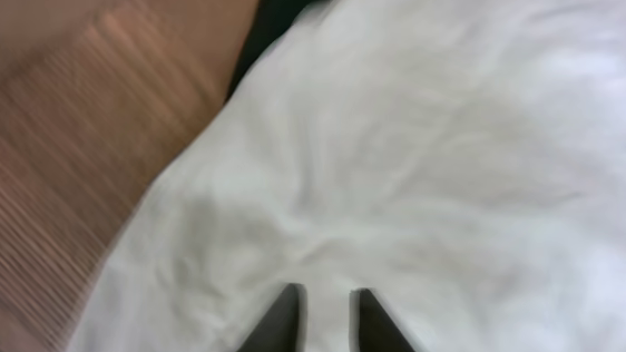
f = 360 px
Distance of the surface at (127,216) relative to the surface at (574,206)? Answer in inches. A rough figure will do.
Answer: 10
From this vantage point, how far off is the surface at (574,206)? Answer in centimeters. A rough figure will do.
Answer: 21
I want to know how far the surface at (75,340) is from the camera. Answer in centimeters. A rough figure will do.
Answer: 19
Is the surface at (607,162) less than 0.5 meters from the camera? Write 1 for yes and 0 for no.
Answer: 1
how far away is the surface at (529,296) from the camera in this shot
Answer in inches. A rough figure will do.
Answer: 8
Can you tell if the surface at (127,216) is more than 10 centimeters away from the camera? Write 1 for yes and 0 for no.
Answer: 1
